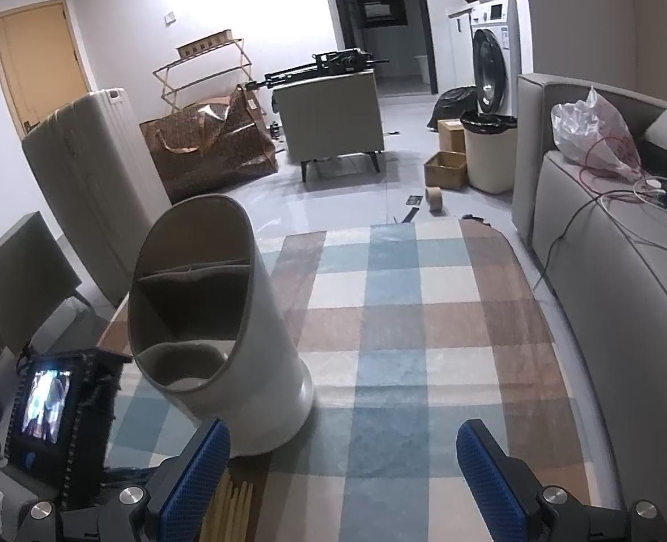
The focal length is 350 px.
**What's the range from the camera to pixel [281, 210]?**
4.8 feet.

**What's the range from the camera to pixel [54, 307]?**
3.5 feet.

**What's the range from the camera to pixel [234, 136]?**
5.6 feet.

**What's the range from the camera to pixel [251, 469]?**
0.8 feet.

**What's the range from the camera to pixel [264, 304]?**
0.7 feet.

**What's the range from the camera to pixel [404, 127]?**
7.1 feet.

